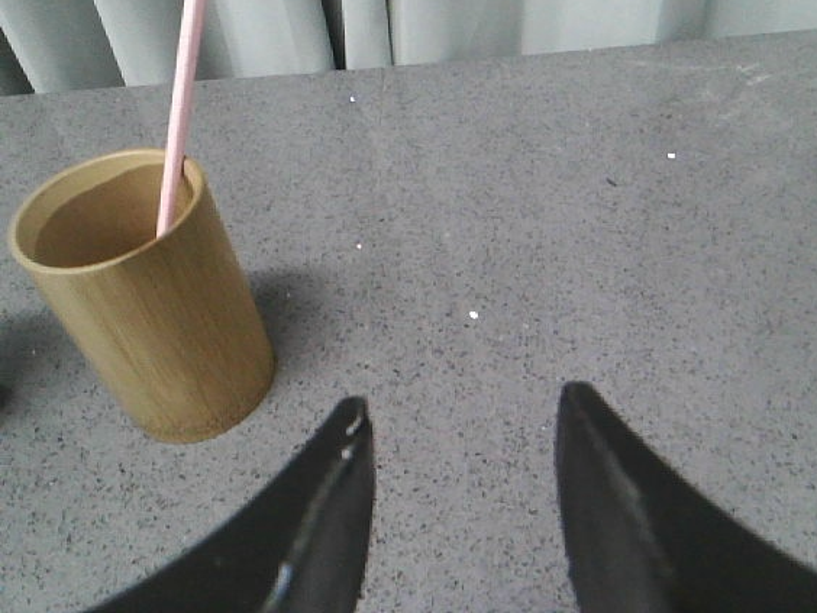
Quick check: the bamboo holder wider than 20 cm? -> No
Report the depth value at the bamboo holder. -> Around 30.0 cm
